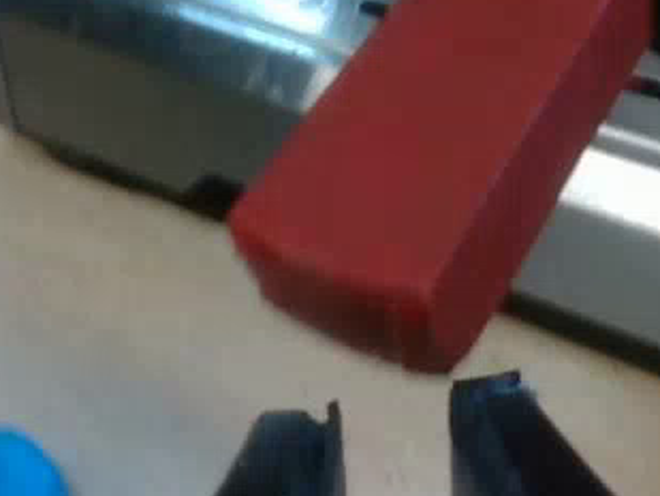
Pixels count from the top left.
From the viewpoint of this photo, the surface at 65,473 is 29 cm away.
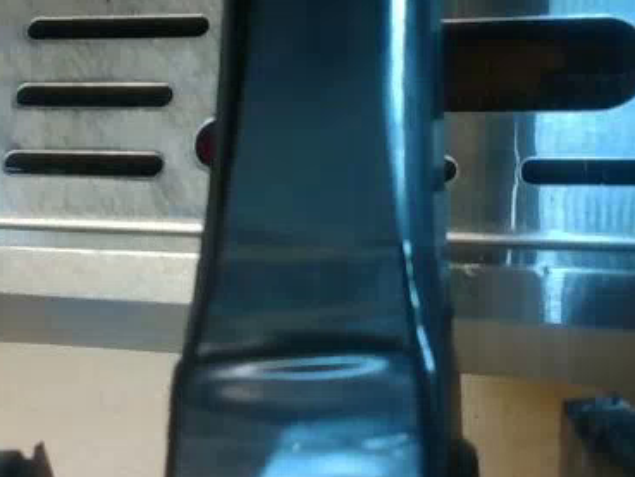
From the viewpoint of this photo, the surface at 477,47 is 21 cm away.
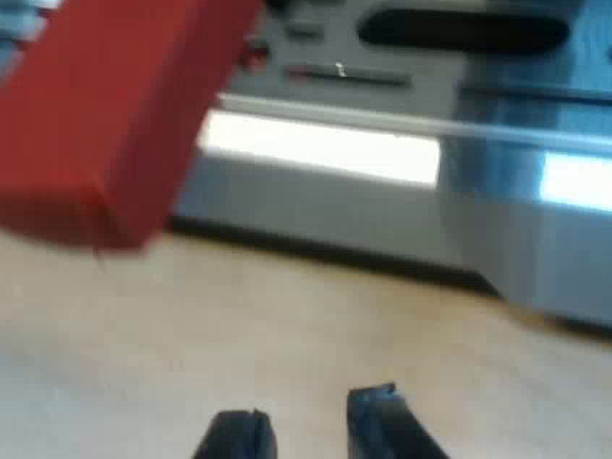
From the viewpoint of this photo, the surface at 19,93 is 13 cm away.
